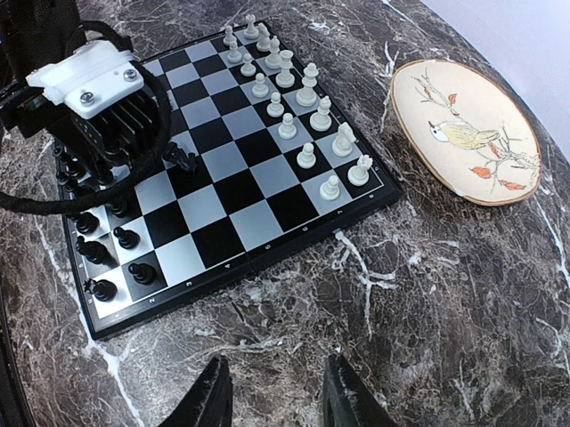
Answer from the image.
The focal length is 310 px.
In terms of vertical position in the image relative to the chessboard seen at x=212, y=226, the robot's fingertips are further down.
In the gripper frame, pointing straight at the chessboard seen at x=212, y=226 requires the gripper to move down.
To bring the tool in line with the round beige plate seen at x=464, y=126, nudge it right.
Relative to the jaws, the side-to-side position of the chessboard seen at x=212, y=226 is 5.0 centimetres left.
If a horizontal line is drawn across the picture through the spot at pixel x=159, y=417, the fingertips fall above it.
